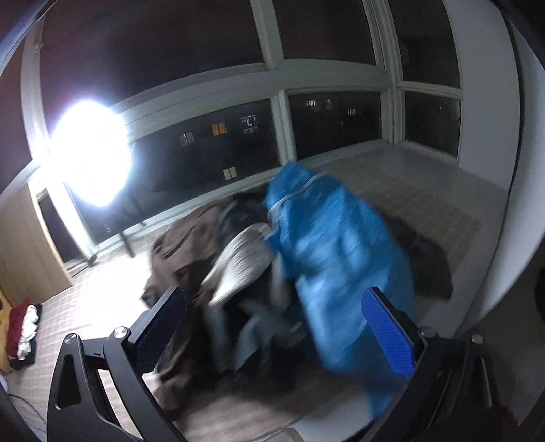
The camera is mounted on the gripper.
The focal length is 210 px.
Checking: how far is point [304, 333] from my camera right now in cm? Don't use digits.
Twenty-five centimetres.
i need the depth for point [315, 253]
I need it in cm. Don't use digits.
Twenty-eight centimetres.
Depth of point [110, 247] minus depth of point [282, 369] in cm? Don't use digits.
Forty-one centimetres.
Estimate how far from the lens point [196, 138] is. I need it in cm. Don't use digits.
Sixty-seven centimetres.
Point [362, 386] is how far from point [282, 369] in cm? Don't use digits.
Twelve centimetres.
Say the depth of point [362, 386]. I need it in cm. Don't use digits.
Twenty-one centimetres.
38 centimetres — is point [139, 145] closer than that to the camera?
No.
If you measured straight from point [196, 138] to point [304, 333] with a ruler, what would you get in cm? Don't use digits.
Sixty-nine centimetres.
